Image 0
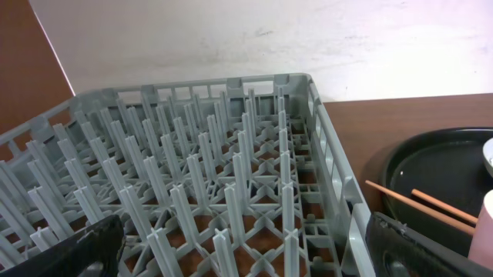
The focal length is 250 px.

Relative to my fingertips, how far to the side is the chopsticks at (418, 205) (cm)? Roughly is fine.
Right by 19 cm
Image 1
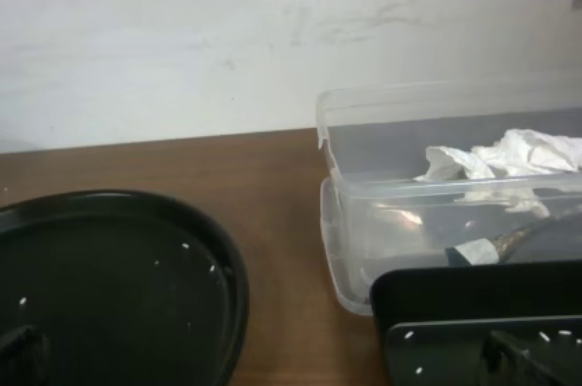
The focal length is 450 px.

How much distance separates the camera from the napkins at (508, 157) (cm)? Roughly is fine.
Around 40 cm
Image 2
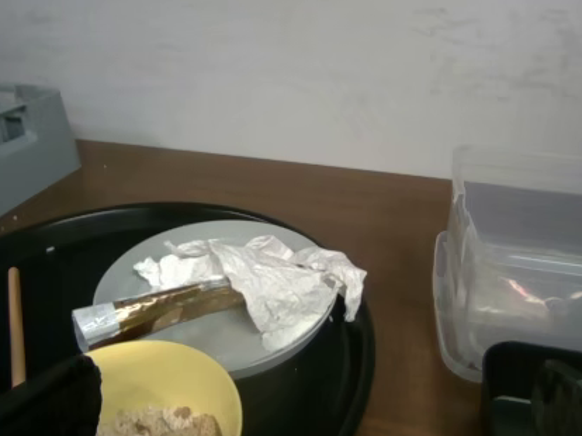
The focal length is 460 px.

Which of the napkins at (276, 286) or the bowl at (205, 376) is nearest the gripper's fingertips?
The bowl
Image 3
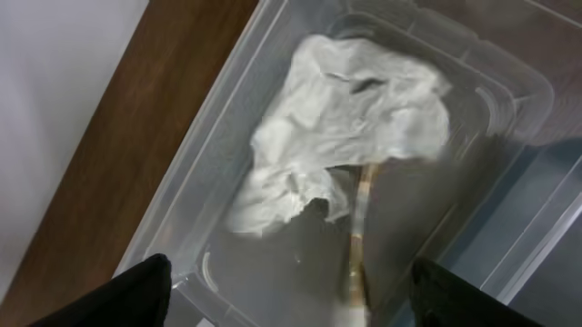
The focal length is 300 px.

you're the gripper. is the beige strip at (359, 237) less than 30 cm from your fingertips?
Yep
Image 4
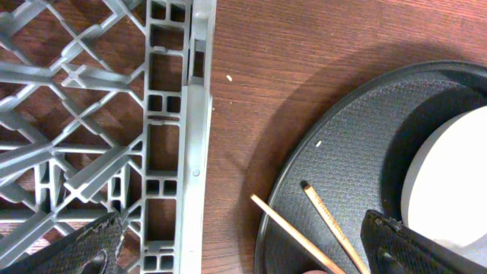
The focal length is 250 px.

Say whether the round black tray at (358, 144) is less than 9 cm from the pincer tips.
Nope
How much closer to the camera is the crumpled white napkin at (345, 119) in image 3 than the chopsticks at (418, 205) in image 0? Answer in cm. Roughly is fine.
5 cm
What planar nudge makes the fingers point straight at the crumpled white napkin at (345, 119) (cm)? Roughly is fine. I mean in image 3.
Right by 4 cm; up by 1 cm
